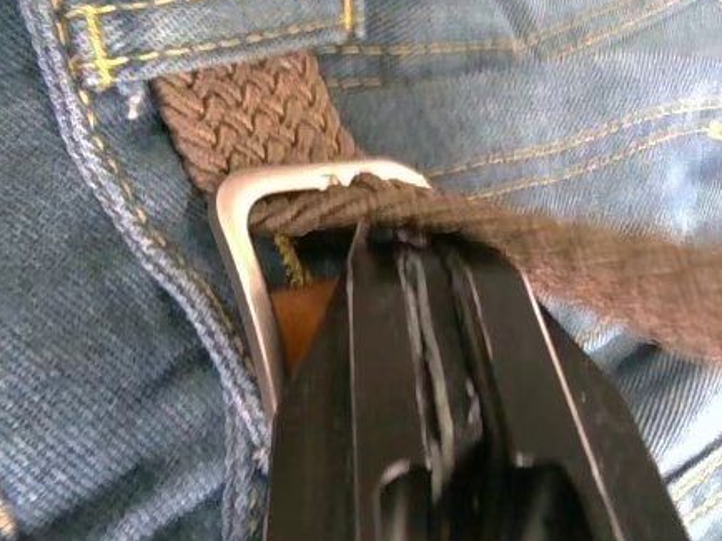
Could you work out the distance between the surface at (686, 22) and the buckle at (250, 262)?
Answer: 15.2 centimetres
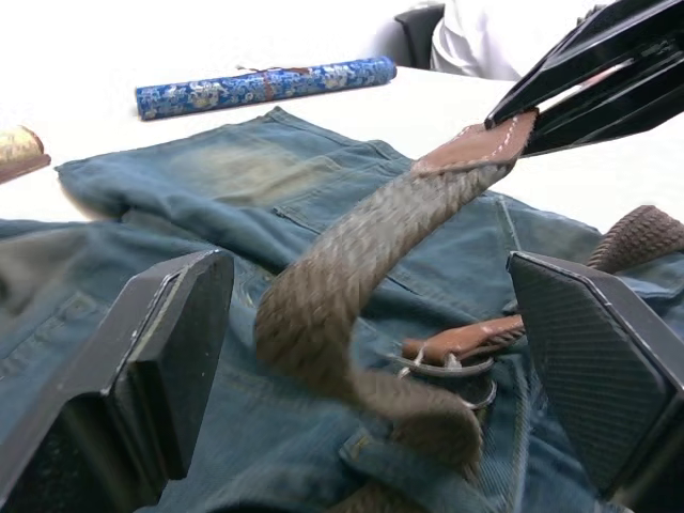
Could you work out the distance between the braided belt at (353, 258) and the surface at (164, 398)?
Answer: 4.9 centimetres
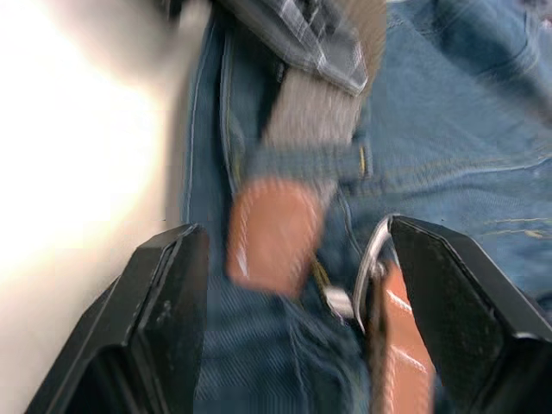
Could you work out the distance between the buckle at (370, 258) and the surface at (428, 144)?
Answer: 10.6 centimetres
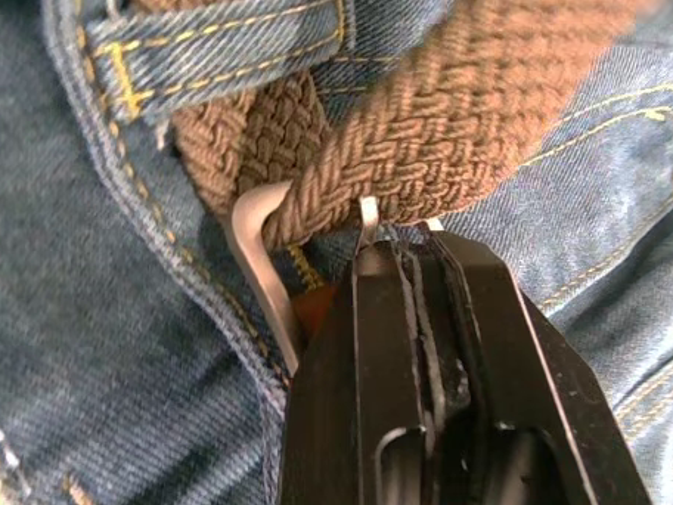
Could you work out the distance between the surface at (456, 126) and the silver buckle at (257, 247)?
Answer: 3.7 centimetres
